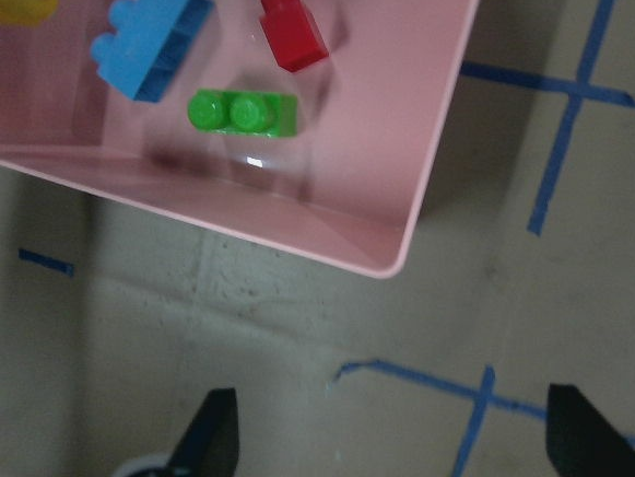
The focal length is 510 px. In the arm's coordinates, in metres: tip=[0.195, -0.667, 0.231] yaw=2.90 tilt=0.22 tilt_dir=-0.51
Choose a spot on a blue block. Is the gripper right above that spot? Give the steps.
Blue block: at (139, 58)
Spot straight below the gripper: (434, 272)
Error right in the image ≈ -0.212 m
Error up in the image ≈ 0.167 m
Image right, in the arm's axes = (cos(yaw), sin(yaw)) = (cos(2.90), sin(2.90)) = (-0.971, 0.239)
Image up, in the arm's axes = (-sin(yaw), cos(yaw)) = (-0.239, -0.971)
Move = error right * image right + error up * image up = -0.212 * (-0.971, 0.239) + 0.167 * (-0.239, -0.971) = (0.166, -0.213) m
New position = tip + move = (0.195, -0.667) + (0.166, -0.213) = (0.361, -0.880) m
Length of the move = sqrt(0.166^2 + (-0.213)^2) = 0.270 m
Lined up (within 0.02 m)? 0.270 >= 0.02, so no
